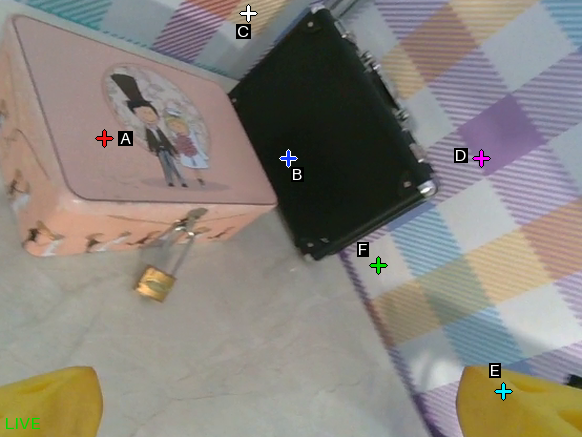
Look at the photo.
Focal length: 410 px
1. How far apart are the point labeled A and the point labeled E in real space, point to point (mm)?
322mm.
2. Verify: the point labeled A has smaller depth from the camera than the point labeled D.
Yes.
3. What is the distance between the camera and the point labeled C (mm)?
671mm.
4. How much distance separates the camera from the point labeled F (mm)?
732mm.
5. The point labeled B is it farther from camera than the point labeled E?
Yes.
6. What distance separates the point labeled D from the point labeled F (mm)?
242mm.
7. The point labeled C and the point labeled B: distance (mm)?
262mm.
